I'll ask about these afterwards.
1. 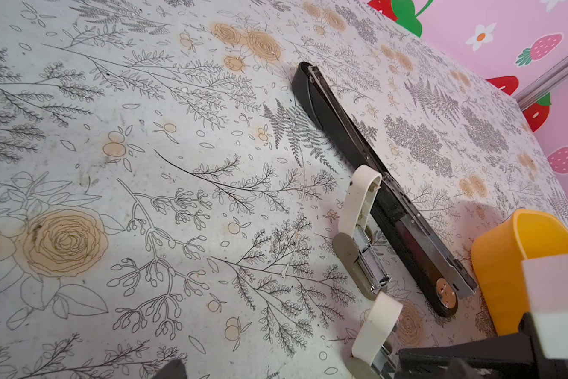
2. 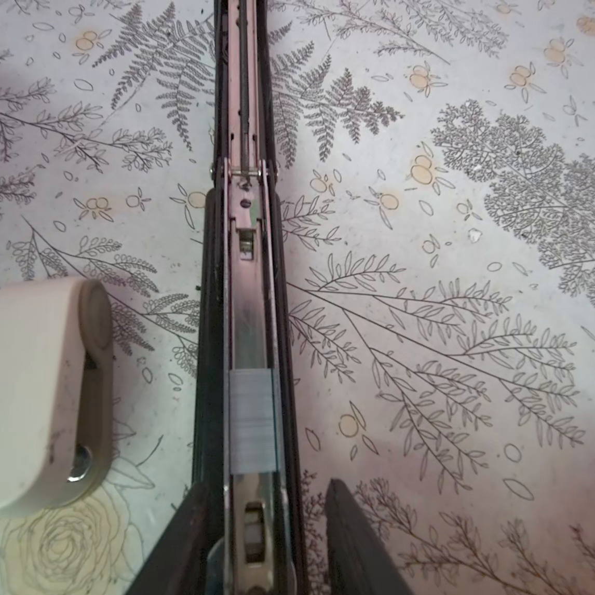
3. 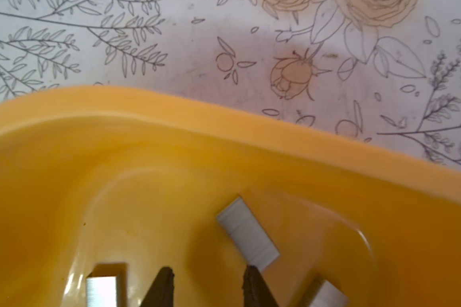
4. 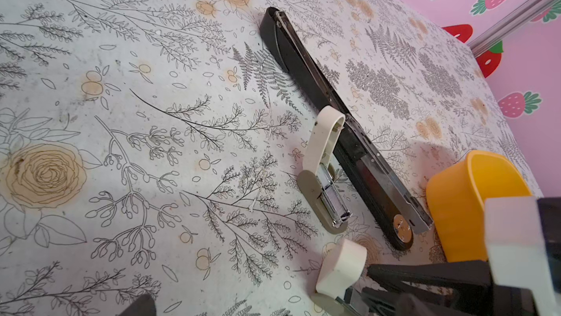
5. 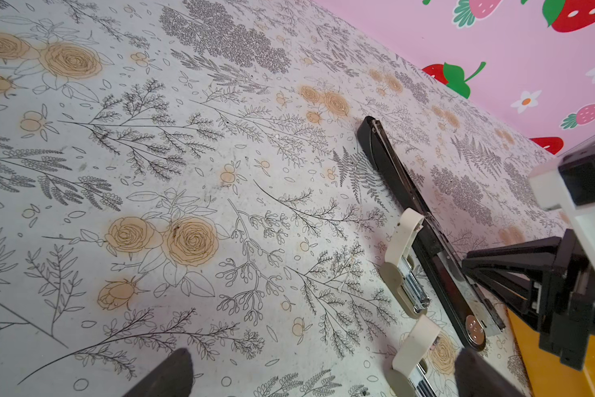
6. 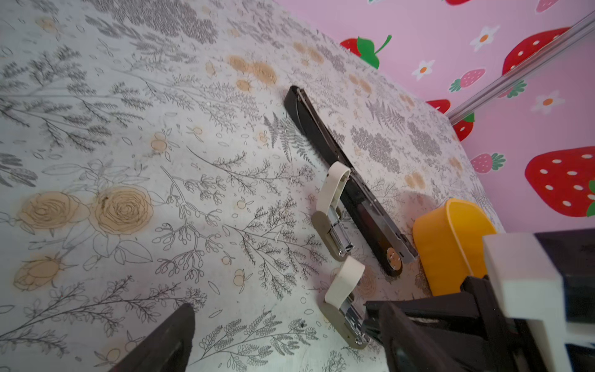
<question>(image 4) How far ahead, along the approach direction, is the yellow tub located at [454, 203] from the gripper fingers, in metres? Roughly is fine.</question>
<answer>0.19m</answer>
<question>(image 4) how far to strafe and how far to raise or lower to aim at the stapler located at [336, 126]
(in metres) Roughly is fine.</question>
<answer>0.05m right, 0.01m up</answer>
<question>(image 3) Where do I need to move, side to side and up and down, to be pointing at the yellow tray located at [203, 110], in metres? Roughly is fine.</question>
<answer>0.00m left, 0.07m up</answer>
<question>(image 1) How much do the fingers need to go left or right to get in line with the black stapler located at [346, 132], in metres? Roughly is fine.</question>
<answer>0.03m right</answer>
